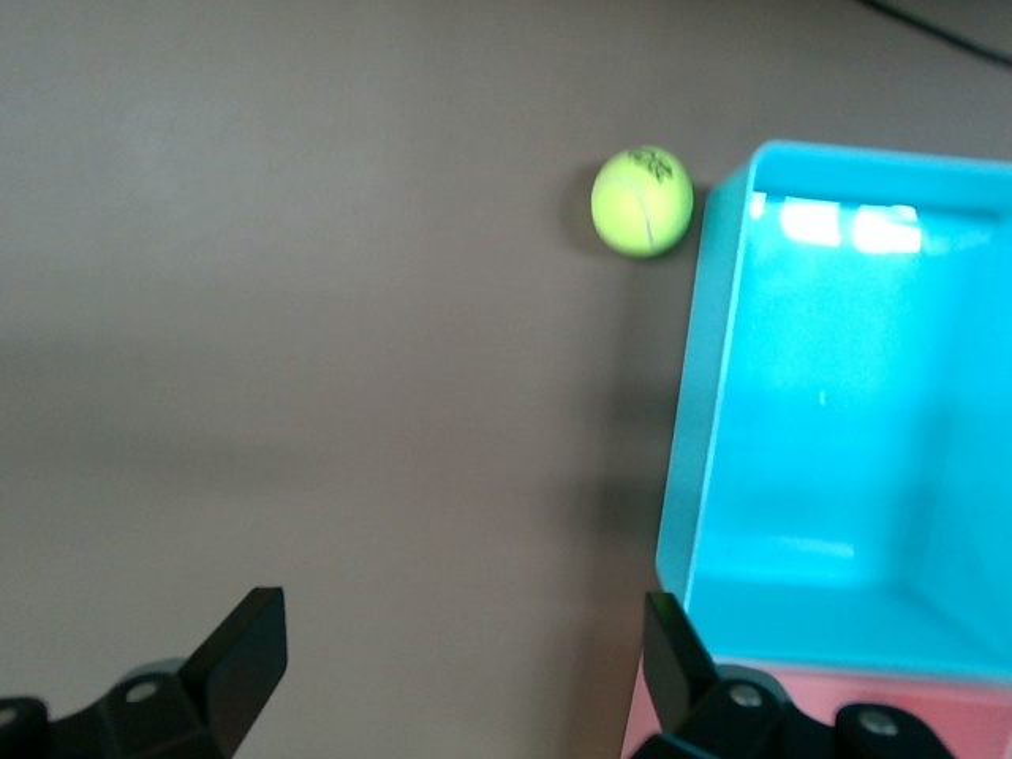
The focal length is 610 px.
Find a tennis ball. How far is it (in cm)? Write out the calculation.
Location: (642, 203)
Endpoints: (642, 147), (642, 256)
Size in the image = 256 - 147 = 109 px
Physical size ~ 6.9 cm
Depth = focal length * physical size / size in the image = 610 * 6.9 / 109 = 38.6 cm
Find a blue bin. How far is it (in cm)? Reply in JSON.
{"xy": [854, 445], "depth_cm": 48.2}
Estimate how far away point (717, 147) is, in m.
0.44
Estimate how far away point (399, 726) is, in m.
0.52
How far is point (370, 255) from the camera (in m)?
0.45
